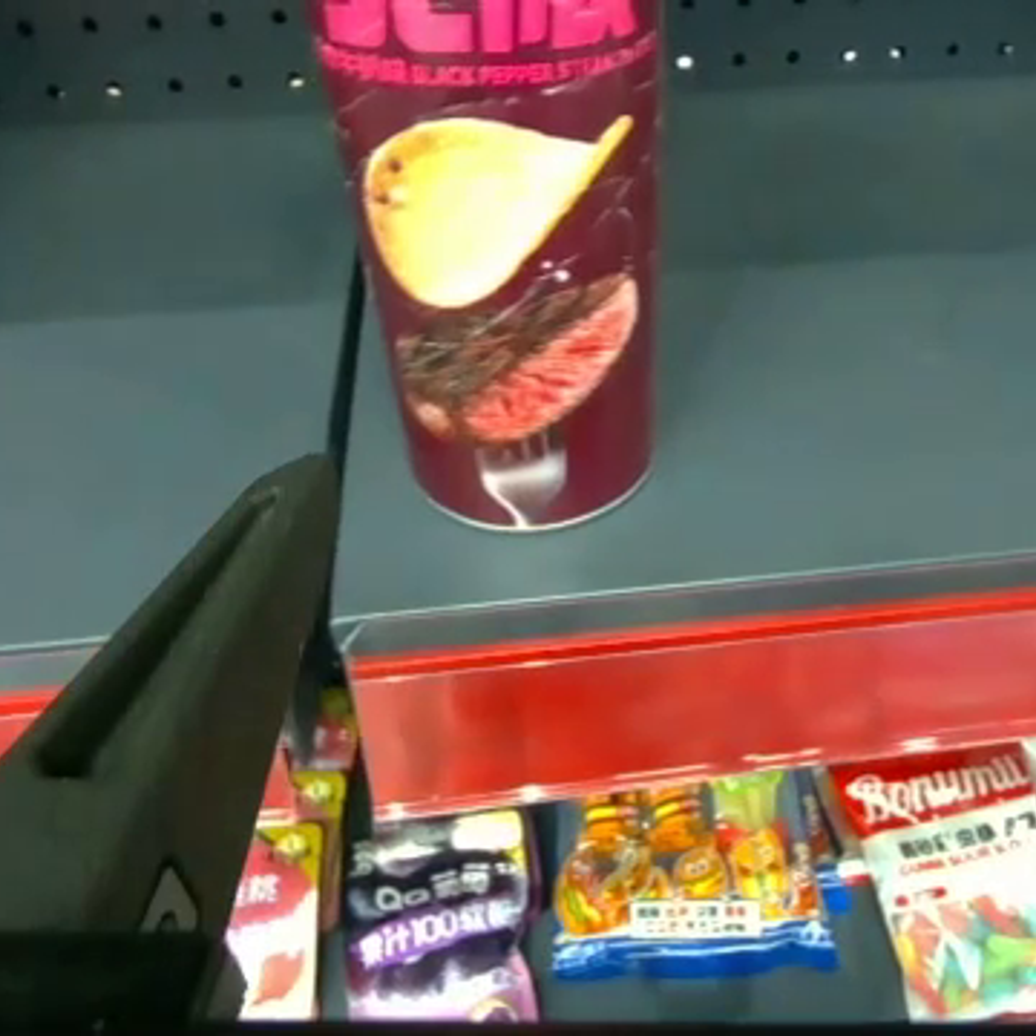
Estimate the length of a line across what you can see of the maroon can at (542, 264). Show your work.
Actual size ≈ 5.9 cm
Endpoints: (366, 264), (654, 264)
Apparent size = 654 − 366 = 288 px
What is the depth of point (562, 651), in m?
0.212
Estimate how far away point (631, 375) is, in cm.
21.7
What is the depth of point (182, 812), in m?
0.084
